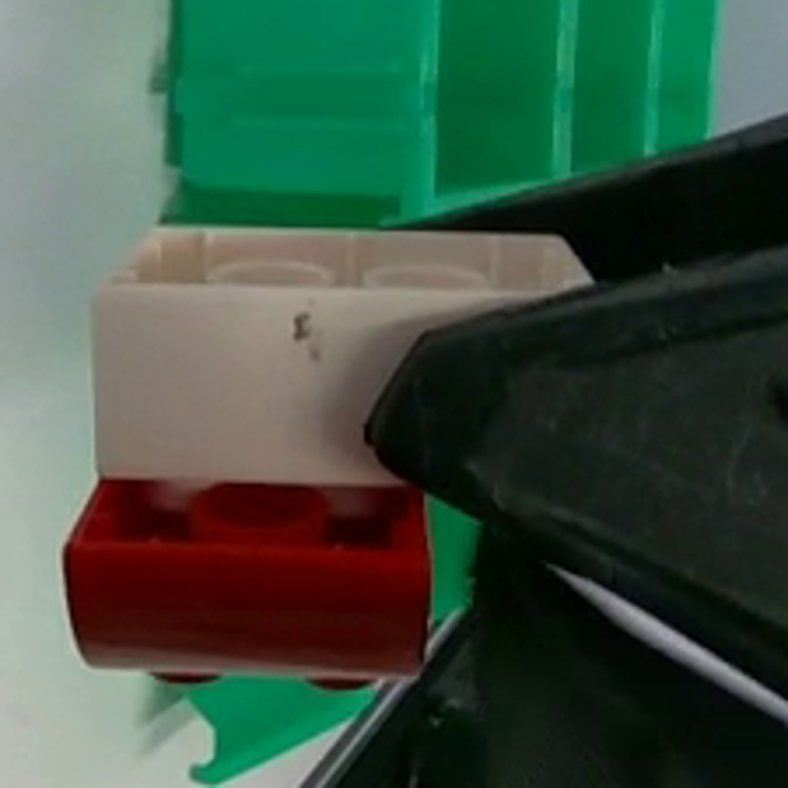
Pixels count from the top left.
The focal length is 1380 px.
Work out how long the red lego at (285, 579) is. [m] about 0.03 meters
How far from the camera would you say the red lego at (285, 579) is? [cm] about 12 centimeters
